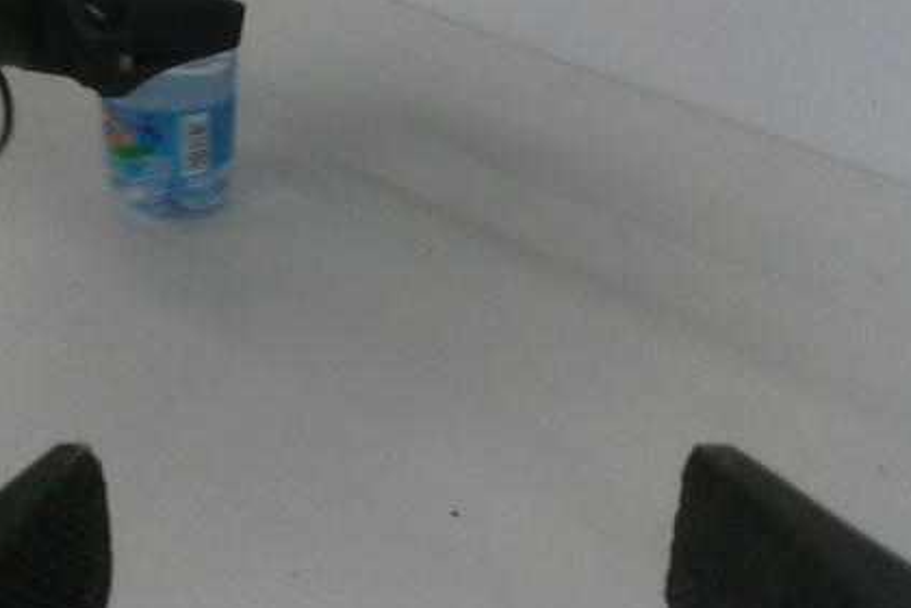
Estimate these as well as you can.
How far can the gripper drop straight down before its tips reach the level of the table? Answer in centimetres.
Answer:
The tips are 24.4 centimetres up.
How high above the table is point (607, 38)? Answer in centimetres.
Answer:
Its height is 2.0 centimetres.
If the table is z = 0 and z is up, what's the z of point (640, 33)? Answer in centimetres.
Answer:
Its height is 3.1 centimetres.
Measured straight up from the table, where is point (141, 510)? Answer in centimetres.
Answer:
It's 0.0 centimetres up.
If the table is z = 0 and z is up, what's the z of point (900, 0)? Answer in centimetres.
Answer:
Its height is 9.8 centimetres.
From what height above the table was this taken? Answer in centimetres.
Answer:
The camera is at 34.8 centimetres.
